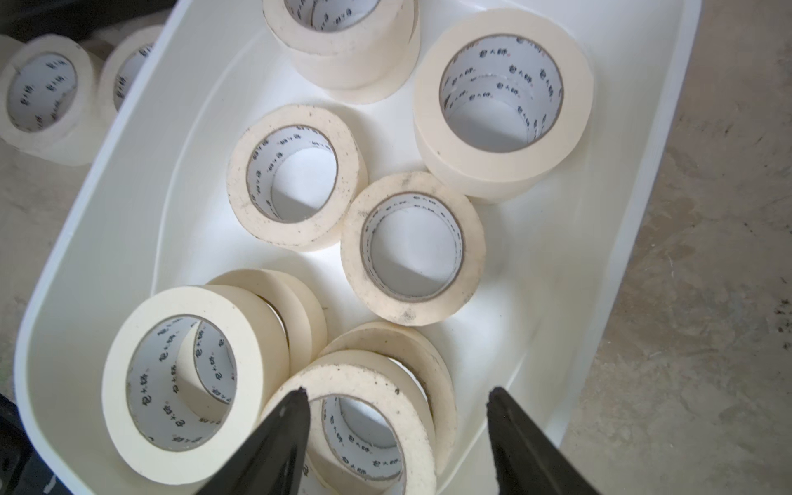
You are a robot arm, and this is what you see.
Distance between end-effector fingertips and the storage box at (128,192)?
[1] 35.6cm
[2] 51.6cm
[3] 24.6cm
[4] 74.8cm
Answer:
3
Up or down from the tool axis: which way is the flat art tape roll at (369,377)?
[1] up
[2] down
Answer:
2
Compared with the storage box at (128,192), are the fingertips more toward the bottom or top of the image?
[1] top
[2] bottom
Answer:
2
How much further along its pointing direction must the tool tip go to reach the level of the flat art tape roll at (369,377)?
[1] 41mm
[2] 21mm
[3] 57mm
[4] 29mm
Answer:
3
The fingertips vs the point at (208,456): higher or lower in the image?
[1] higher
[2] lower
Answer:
1
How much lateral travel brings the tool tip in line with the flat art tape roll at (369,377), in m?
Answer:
Left 0.016m
